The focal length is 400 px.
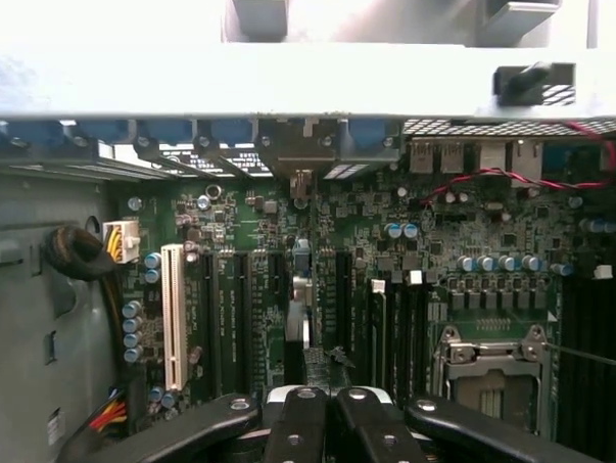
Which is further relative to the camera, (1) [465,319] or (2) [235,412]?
(1) [465,319]

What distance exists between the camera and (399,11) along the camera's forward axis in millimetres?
254

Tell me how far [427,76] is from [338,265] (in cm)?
16.2

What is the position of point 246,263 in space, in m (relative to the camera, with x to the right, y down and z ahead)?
(-0.037, 0.019, 0.243)

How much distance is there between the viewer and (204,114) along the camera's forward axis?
94mm

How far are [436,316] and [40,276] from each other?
0.710 ft

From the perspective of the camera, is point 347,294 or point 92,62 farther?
point 347,294

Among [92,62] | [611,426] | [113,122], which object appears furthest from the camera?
[611,426]

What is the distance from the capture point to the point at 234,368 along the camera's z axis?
249mm

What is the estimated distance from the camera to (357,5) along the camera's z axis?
0.253 meters

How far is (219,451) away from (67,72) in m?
0.094

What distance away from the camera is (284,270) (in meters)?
0.245

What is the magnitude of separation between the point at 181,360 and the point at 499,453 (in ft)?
0.636

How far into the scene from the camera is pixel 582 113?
9.6 cm

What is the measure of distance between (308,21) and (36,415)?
0.257 metres

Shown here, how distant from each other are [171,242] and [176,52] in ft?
0.553

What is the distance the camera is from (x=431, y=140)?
0.217 m

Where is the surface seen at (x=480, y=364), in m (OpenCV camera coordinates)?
(0.108, 0.083, 0.249)

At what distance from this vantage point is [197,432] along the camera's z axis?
8.8cm

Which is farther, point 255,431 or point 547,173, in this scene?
point 547,173

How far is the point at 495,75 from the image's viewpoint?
94mm

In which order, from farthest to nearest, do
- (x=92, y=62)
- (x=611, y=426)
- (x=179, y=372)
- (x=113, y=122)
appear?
(x=611, y=426) → (x=179, y=372) → (x=113, y=122) → (x=92, y=62)

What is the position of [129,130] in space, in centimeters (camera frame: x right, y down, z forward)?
(-5.7, -3.3, 12.9)
